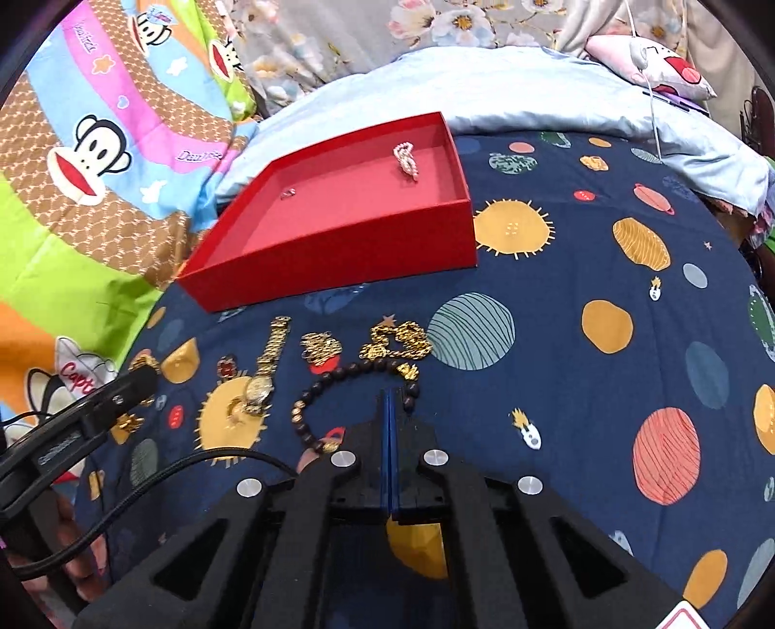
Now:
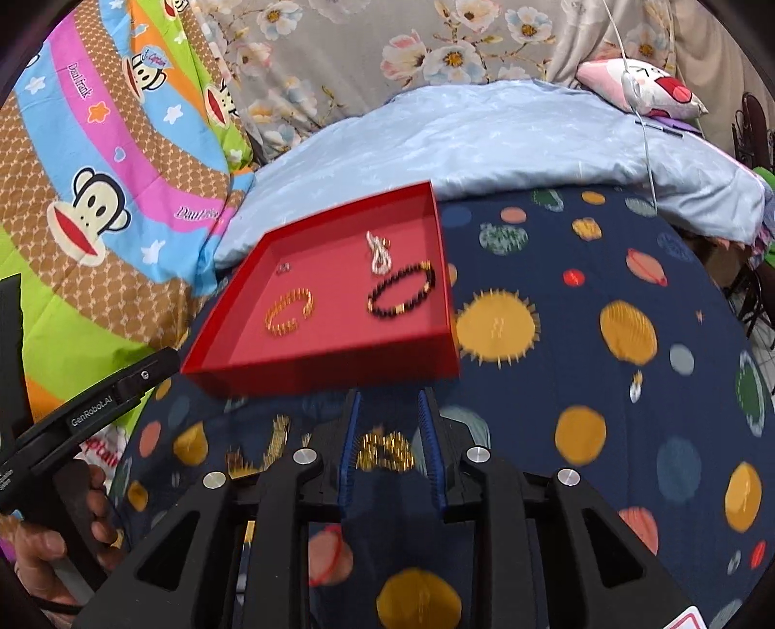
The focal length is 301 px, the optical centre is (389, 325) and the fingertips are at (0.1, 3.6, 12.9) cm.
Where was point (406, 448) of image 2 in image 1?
[422, 337]
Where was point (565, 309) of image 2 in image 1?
[578, 218]
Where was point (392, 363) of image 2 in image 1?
[407, 243]
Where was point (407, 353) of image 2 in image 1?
[424, 230]
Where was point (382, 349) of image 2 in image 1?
[398, 222]
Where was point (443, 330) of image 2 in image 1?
[462, 201]
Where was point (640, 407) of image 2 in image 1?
[662, 310]
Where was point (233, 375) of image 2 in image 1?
[236, 273]
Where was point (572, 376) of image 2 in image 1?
[591, 273]
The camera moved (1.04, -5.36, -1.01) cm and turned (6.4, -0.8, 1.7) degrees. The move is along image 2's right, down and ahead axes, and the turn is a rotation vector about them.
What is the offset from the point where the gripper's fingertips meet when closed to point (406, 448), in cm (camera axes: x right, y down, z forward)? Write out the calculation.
Same point in image 1: (422, 337)
Lens distortion: too large to triangulate
Depth: about 17.9 cm
Right of the camera: about 1.1 cm
Down from the camera: about 7.8 cm
Offset = (right, down, depth) - fingertips = (1.1, 7.8, 17.9) - (0.1, 3.6, 12.9) = (1.0, 4.2, 5.0) cm
Between the fingers? no
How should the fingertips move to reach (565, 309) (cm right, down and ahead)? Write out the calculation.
Same point in image 1: (578, 218)
Lens distortion: too large to triangulate
Depth: about 20.7 cm
Right of the camera: about 13.9 cm
Down from the camera: about -1.2 cm
Offset = (right, down, depth) - fingertips = (13.9, -1.2, 20.7) - (0.1, 3.6, 12.9) = (13.8, -4.8, 7.8) cm
Between the fingers? no
